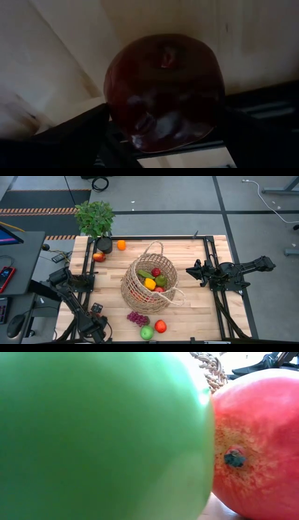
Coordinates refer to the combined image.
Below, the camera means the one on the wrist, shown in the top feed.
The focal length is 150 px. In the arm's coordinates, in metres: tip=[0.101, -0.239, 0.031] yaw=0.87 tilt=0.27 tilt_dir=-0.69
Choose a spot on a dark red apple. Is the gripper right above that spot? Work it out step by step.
Dark red apple: at (163, 84)
Going straight down, the gripper lands at: (164, 111)
Offset right in the picture ~ -0.002 m
Offset up in the picture ~ 0.029 m
Picture right, in the arm's axes = (cos(yaw), sin(yaw)) = (cos(0.87), sin(0.87)) = (0.645, 0.764)
Picture up, in the arm's axes = (-sin(yaw), cos(yaw)) = (-0.764, 0.645)
Move = offset right * picture right + offset up * picture up = -0.002 * (0.645, 0.764) + 0.029 * (-0.764, 0.645) = (-0.023, 0.017) m
New position = tip + move = (0.101, -0.239) + (-0.023, 0.017) = (0.078, -0.222) m
Distance to move = sqrt((-0.023)**2 + 0.017**2) = 0.029 m
Lined up (within 0.02 m)? 0.029 >= 0.02, so no
